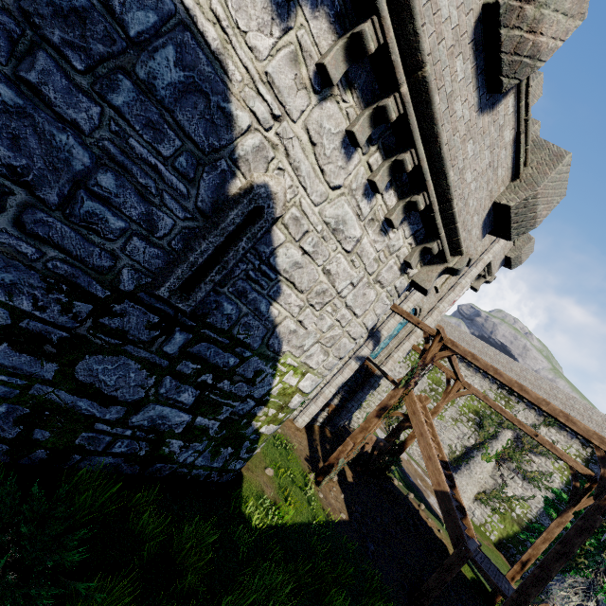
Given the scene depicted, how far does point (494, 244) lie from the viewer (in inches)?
700

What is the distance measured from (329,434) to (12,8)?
58.8 feet

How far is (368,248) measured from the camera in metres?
6.48

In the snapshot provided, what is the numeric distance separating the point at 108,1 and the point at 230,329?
4.30m

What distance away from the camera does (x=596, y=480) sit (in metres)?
11.8

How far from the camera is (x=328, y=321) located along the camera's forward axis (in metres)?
6.92

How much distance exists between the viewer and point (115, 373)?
15.5 feet

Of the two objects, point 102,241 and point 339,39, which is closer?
point 102,241

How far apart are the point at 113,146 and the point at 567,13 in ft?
23.2

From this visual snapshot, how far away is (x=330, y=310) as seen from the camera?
22.2 feet

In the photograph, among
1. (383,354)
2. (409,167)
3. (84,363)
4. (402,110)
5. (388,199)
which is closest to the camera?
(84,363)

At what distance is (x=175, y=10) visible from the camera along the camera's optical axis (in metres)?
3.13

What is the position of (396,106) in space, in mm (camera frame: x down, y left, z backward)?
(-3062, -1454, -4723)

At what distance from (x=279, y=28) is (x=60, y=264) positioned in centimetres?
391

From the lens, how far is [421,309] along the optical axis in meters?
17.1

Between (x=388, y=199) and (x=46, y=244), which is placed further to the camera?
(x=388, y=199)

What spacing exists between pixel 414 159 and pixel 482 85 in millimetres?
1681

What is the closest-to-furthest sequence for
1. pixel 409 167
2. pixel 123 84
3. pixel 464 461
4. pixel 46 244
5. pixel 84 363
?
1. pixel 123 84
2. pixel 46 244
3. pixel 84 363
4. pixel 409 167
5. pixel 464 461

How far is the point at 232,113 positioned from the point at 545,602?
17414mm

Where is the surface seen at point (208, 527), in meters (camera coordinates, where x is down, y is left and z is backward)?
(4.44, 1.86, -5.98)

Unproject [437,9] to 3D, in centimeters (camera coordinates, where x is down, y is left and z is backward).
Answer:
(-402, -185, -416)

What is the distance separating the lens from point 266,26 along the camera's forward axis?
3.62 metres

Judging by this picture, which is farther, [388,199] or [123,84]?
[388,199]
